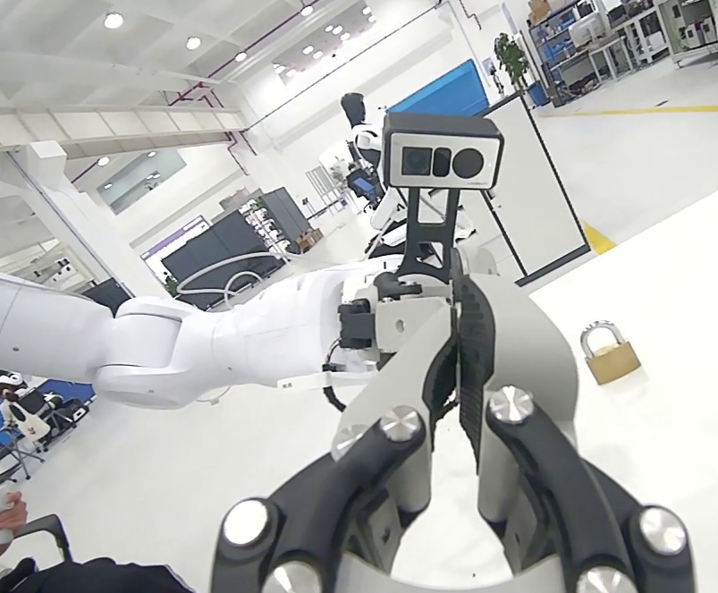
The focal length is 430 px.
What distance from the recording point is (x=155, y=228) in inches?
268.97

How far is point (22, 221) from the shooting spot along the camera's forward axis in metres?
6.141

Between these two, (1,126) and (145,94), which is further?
(145,94)

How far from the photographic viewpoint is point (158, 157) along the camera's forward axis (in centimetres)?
672.2

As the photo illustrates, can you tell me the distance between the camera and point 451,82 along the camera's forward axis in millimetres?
1944

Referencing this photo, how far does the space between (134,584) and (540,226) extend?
216.6 centimetres

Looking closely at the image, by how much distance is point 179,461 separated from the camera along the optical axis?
3.340m

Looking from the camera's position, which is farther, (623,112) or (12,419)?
(12,419)

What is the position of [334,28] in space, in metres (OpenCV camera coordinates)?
(-0.354, -4.076, 6.498)

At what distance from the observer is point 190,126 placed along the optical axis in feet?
22.246

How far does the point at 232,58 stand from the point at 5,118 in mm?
3291

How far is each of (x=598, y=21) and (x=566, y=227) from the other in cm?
473.2

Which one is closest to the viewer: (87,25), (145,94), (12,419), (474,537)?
(474,537)

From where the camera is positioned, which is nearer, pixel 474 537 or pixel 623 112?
pixel 474 537

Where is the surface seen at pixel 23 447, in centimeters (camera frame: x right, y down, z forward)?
(-387.6, 174.2, 522.0)

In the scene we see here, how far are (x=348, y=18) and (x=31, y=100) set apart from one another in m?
4.259

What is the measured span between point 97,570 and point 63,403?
5.386 m

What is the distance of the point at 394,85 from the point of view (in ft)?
21.301

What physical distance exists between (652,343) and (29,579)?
1457mm

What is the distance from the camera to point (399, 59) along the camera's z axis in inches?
252.54

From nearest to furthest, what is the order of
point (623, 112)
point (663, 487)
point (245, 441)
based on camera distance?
point (663, 487) < point (245, 441) < point (623, 112)

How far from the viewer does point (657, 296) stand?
1.403ft

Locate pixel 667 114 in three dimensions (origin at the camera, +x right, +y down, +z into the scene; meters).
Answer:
(2.626, -1.586, 3.194)
